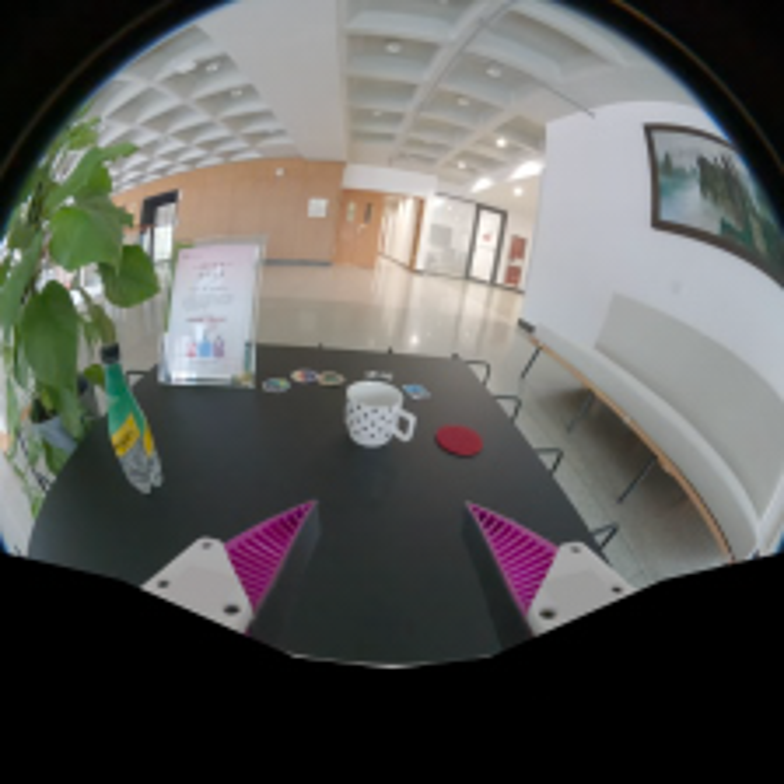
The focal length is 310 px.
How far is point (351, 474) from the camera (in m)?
0.433
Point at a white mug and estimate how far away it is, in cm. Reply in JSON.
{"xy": [376, 414], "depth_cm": 46.3}
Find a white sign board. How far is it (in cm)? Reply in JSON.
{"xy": [215, 316], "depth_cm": 56.8}
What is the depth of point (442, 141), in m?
4.095
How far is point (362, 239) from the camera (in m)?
6.957
